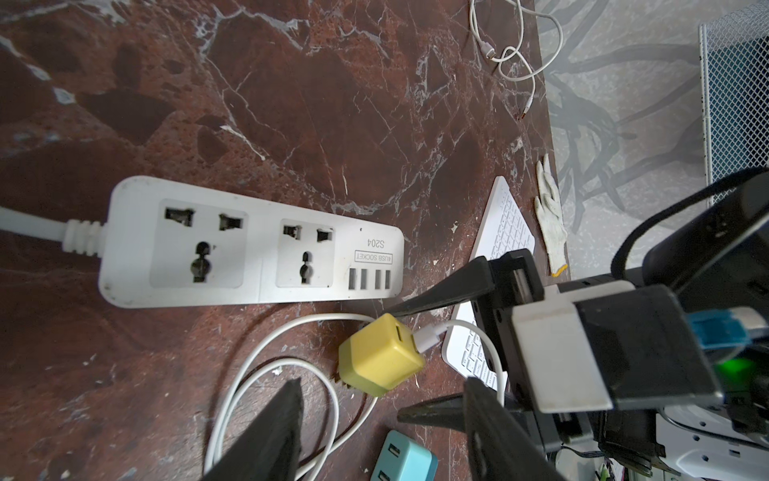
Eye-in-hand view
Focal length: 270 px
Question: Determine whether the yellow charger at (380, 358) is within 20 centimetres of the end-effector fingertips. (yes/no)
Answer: Yes.

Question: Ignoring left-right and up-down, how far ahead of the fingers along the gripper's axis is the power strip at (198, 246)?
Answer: 1.7 inches.

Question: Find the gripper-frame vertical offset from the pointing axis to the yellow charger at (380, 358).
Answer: Down: 1.9 inches.

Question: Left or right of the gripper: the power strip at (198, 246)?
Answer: Left.

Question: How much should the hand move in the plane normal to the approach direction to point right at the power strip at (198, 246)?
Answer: Left: 3.2 inches; up: 1.2 inches.

